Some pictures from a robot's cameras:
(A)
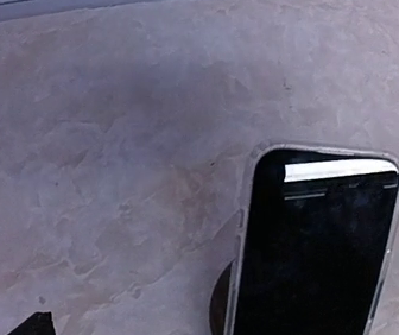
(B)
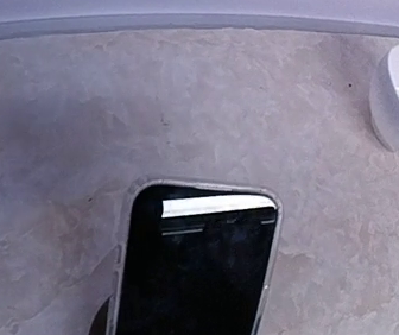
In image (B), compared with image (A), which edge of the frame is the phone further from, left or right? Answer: Right
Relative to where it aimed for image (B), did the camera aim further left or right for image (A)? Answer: Left
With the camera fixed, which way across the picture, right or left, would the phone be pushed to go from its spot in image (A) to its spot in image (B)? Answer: Left
